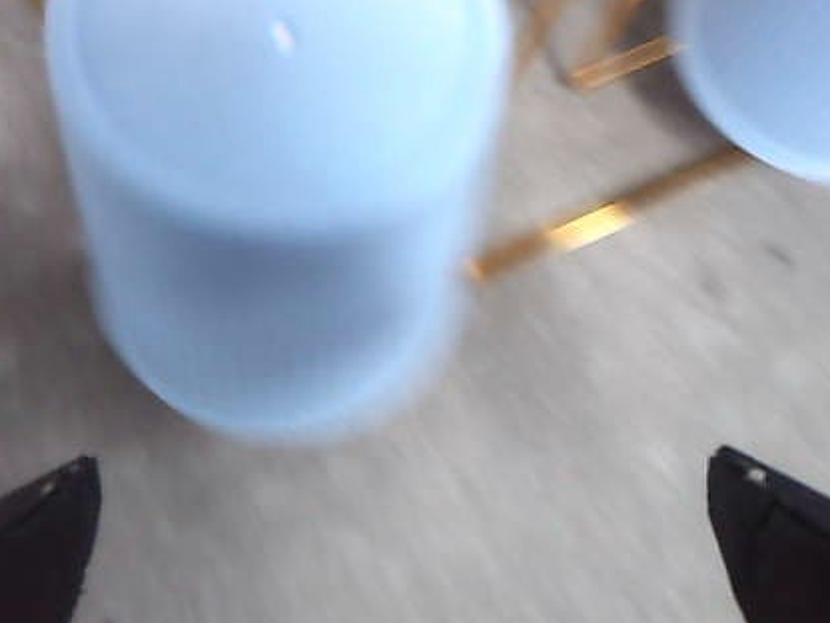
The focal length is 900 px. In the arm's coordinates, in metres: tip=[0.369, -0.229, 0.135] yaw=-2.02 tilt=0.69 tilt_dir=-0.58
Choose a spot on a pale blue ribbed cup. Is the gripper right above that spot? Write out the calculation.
Pale blue ribbed cup: at (278, 32)
Going straight down, the gripper lands at: (362, 539)
Gap right in the picture ≈ -0.019 m
Gap up in the picture ≈ 0.051 m
Picture right, in the arm's axes = (cos(yaw), sin(yaw)) = (cos(-2.02), sin(-2.02)) = (-0.434, -0.901)
Picture up, in the arm's axes = (-sin(yaw), cos(yaw)) = (0.901, -0.434)
Move = gap right × picture right + gap up × picture up = -0.019 × (-0.434, -0.901) + 0.051 × (0.901, -0.434) = (0.054, -0.005) m
Goal = tip + move = (0.369, -0.229) + (0.054, -0.005) = (0.423, -0.234) m
Length of the move = √(0.054² + (-0.005)²) = 0.054 m
Lined up (within 0.02 m)? 0.054 ≥ 0.02, so no
